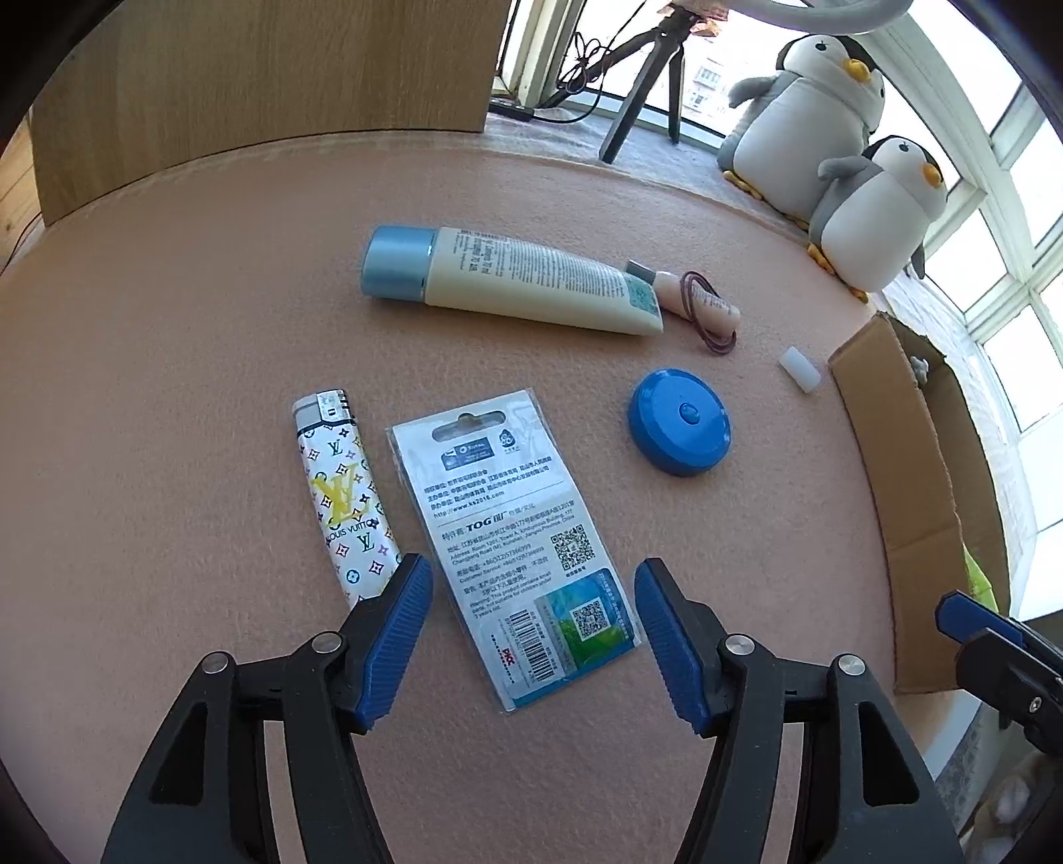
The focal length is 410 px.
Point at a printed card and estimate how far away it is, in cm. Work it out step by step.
Location: (515, 552)
Endpoints: (444, 573), (586, 507)
Size in the image = sqrt((586 - 444)**2 + (573 - 507)**2) = 157 px
Real size ~ 5.6 cm
Distance = focal length * real size / size in the image = 410 * 5.6 / 157 = 14.6 cm
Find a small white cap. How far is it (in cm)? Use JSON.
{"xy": [801, 369], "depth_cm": 21.9}
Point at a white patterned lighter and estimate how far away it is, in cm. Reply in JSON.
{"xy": [346, 492], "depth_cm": 12.5}
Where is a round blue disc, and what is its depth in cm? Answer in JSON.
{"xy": [681, 423], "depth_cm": 16.8}
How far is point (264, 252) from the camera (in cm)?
17.3
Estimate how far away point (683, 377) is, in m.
0.181
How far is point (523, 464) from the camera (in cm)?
15.1
